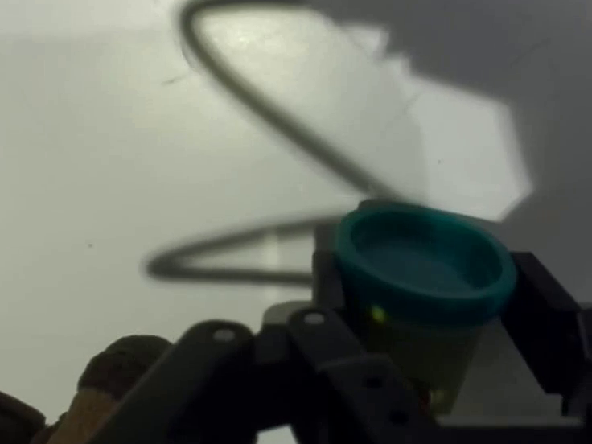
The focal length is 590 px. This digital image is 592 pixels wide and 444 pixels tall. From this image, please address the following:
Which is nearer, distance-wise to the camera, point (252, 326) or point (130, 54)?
point (130, 54)

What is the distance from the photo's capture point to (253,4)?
17.1 centimetres

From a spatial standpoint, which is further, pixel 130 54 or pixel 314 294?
pixel 130 54

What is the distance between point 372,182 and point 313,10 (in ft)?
0.178

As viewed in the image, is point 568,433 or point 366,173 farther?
point 366,173

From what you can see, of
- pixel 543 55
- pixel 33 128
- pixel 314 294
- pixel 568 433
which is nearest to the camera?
pixel 568 433

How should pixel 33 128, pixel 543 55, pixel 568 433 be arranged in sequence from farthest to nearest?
pixel 33 128, pixel 543 55, pixel 568 433

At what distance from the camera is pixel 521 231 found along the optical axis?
0.182 meters

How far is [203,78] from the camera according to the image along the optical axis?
0.591 feet

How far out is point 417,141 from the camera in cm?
17.8

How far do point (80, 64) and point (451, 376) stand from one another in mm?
143

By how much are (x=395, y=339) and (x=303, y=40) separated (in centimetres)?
9.0

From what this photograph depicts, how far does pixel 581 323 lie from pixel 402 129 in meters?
0.079

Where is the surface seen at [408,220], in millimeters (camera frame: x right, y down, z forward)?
(33, 0, 174)

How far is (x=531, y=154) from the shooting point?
0.174 m

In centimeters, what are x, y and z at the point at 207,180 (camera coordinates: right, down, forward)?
(-2.8, -1.3, 19.1)

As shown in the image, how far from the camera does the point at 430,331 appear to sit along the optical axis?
5.68 inches

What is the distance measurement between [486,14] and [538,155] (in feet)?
0.146

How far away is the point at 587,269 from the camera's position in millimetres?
183

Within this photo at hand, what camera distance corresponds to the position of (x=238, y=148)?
0.186 meters

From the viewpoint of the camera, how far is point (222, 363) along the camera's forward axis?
0.359 ft

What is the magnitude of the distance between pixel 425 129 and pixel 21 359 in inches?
6.62

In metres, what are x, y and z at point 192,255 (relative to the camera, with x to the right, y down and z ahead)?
(-0.035, 0.011, 0.200)
